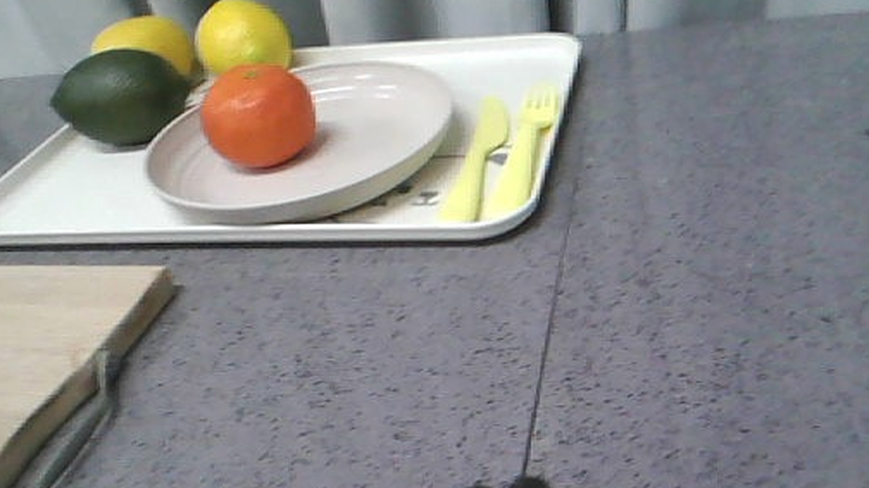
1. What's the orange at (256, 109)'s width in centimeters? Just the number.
6.9
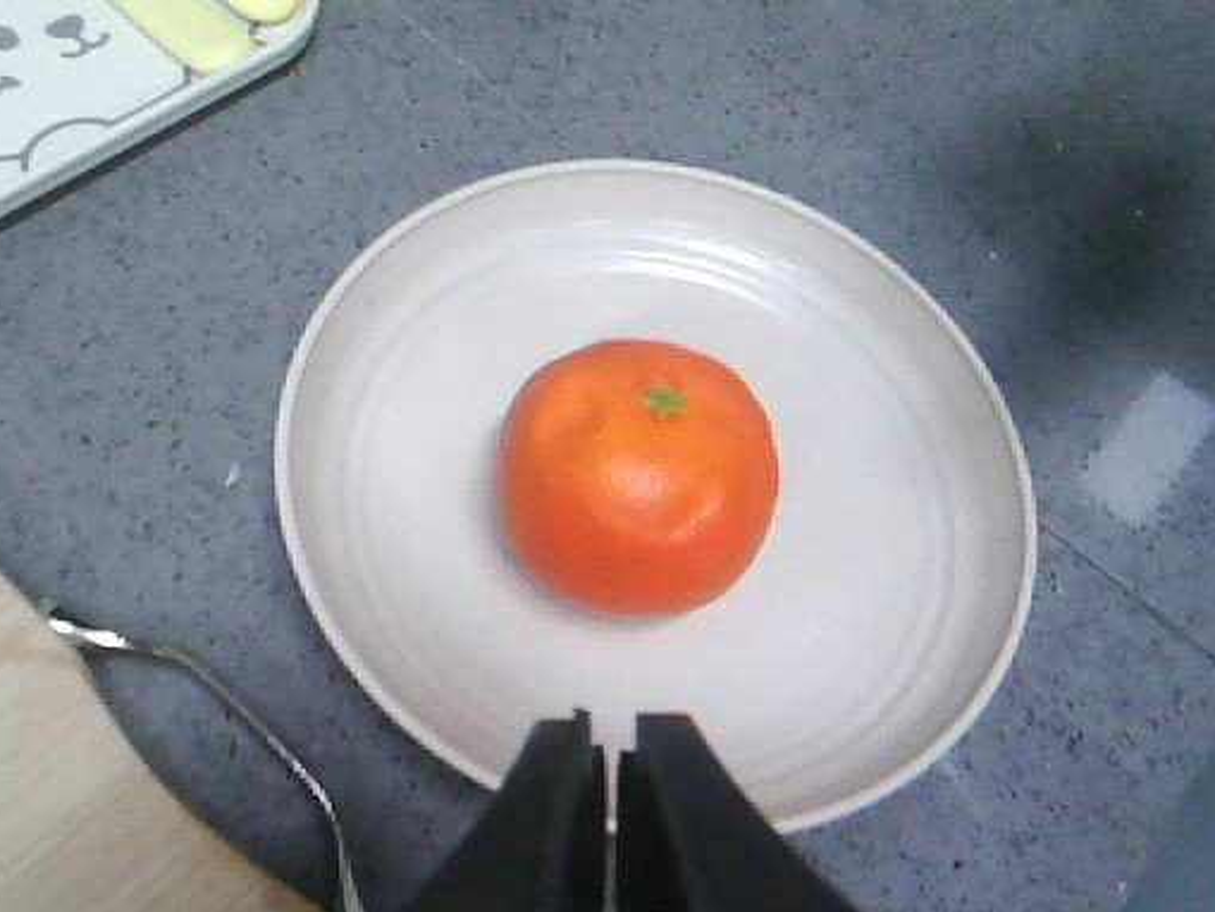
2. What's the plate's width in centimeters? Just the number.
19.9
